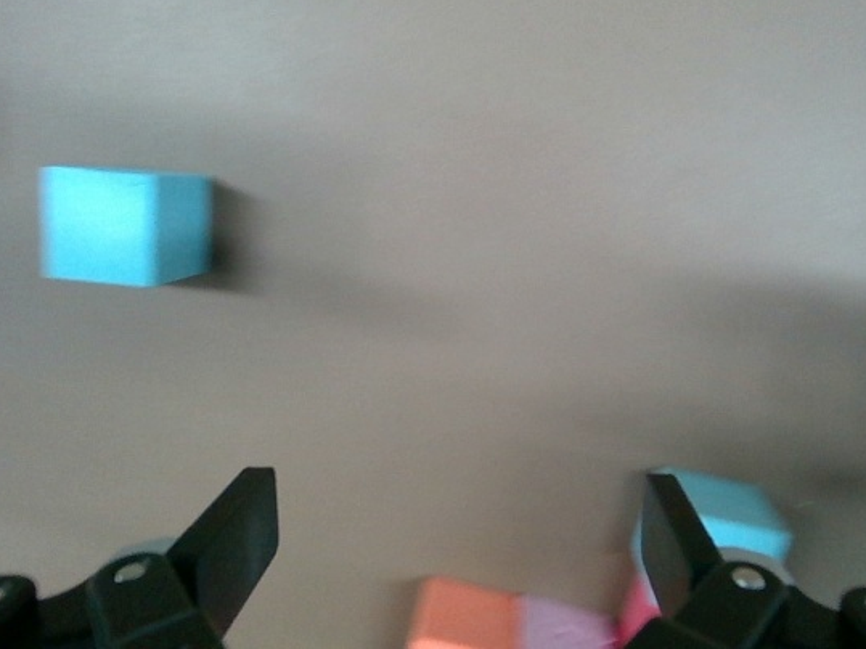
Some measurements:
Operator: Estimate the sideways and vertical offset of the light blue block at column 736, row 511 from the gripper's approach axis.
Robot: Right by 14.8 centimeters; down by 9.5 centimeters
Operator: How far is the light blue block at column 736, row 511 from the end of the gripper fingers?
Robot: About 25.9 centimeters
